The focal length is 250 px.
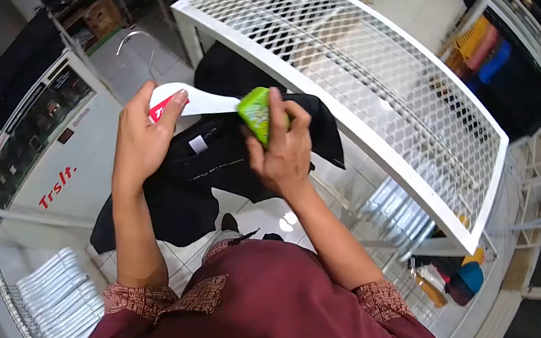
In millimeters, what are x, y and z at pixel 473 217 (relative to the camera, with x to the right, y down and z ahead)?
(466, 114, 408)

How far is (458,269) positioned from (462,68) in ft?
4.48

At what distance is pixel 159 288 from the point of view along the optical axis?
1.082 ft

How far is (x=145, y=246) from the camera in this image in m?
0.30

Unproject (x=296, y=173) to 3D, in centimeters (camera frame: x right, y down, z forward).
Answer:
(3.9, 0.7, 36.7)

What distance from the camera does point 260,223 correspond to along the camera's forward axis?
1.56m

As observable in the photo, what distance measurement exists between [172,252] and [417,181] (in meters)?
1.36

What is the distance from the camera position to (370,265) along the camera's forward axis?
375 millimetres

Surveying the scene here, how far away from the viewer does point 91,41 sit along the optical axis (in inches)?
61.21

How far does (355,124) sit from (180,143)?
32.0 cm

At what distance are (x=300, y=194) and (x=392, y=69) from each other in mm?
380

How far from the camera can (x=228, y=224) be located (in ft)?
4.71

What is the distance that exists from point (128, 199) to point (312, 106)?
32.7 cm

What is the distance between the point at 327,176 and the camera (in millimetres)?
1611

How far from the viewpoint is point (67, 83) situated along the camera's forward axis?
1.943ft

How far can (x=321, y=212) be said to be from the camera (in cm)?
39.1

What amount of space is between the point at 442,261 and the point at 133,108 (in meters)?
1.18

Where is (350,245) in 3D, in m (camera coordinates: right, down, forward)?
(0.135, 0.129, 0.385)
